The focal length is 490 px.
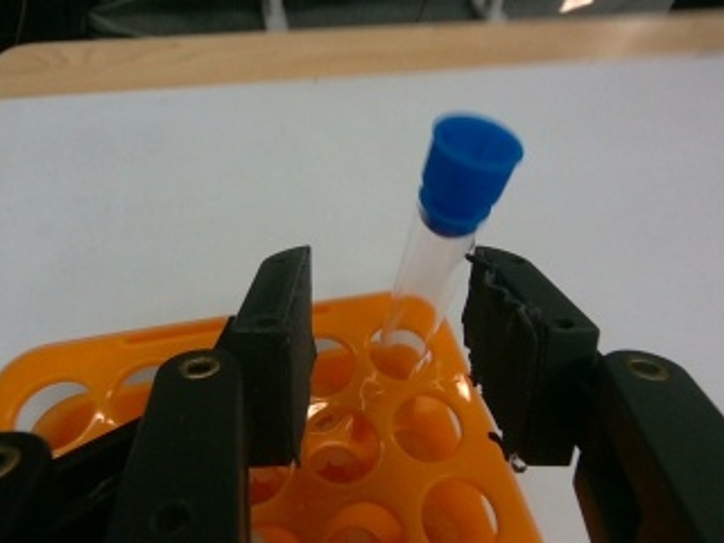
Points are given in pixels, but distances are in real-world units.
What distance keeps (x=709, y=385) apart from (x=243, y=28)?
5.414 feet

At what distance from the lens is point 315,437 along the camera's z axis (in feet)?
0.405

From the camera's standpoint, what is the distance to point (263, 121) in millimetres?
273

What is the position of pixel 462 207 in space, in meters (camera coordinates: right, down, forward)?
(0.019, -0.012, 0.093)

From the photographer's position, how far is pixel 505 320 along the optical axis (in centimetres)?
8.6

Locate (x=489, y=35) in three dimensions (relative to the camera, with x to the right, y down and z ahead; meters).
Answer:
(0.104, -0.194, 0.404)

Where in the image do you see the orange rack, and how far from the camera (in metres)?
(93, 378), 0.124 metres

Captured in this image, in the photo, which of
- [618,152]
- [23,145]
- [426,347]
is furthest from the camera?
[618,152]

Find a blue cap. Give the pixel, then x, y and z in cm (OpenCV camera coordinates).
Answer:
[467, 173], at (1.8, -1.7, 8.7)

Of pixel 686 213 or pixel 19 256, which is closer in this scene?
pixel 19 256

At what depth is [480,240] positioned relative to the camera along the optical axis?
0.775ft

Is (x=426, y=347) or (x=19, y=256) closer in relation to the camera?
(x=426, y=347)

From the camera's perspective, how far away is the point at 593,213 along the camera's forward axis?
25.7cm

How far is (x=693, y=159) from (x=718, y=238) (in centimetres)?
6.6

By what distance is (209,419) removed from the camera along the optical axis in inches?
2.37

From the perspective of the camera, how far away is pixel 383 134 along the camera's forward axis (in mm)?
277

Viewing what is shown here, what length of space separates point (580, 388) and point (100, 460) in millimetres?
70

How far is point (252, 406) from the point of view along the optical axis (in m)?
0.077

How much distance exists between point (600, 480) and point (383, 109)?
0.838 ft
